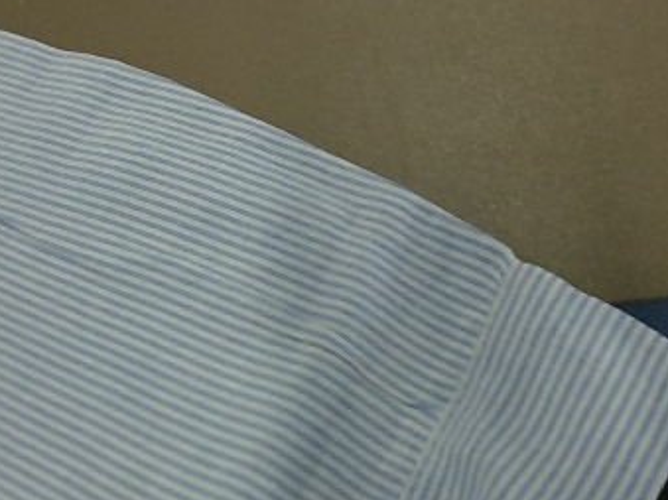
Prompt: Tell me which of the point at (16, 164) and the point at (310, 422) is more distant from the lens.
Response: Of the point at (16, 164) and the point at (310, 422), the one sitting further away is the point at (16, 164).

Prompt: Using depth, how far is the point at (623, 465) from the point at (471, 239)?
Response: A string stretched from the point at (623, 465) to the point at (471, 239) would measure 59 millimetres.

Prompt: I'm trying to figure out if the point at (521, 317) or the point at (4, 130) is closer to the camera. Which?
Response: Looking at the point at (521, 317) and the point at (4, 130), what sits nearer the lens is the point at (521, 317).

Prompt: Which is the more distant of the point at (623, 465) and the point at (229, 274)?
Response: When the point at (623, 465) and the point at (229, 274) are compared by camera distance, the farther is the point at (229, 274).

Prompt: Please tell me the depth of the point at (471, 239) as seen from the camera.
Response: In this image, the depth of the point at (471, 239) is roughly 202 millimetres.

